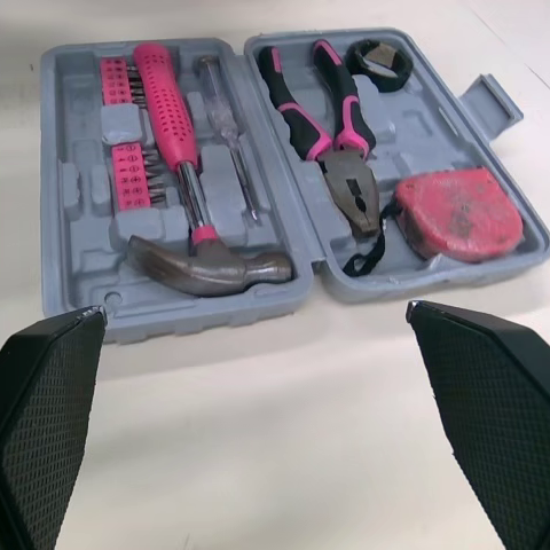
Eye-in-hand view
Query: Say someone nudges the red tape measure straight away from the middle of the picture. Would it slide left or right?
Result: right
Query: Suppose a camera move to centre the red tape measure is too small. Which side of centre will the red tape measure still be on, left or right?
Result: right
